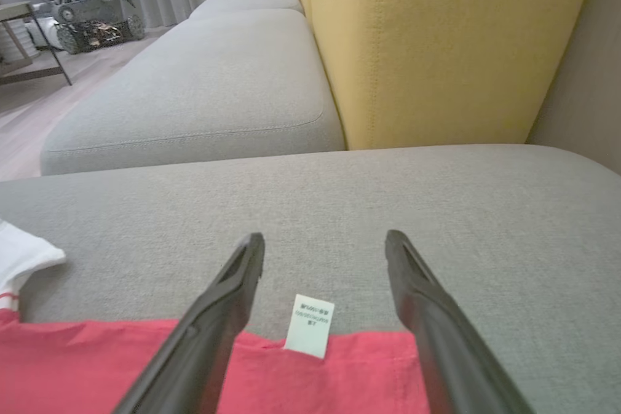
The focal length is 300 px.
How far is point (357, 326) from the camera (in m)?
0.194
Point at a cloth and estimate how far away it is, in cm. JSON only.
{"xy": [10, 366], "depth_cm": 17.7}
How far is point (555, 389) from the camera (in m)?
0.165
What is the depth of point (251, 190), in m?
0.311
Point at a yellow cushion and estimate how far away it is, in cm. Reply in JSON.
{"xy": [441, 40], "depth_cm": 39.3}
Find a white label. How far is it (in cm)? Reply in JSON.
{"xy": [313, 311], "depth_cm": 20.0}
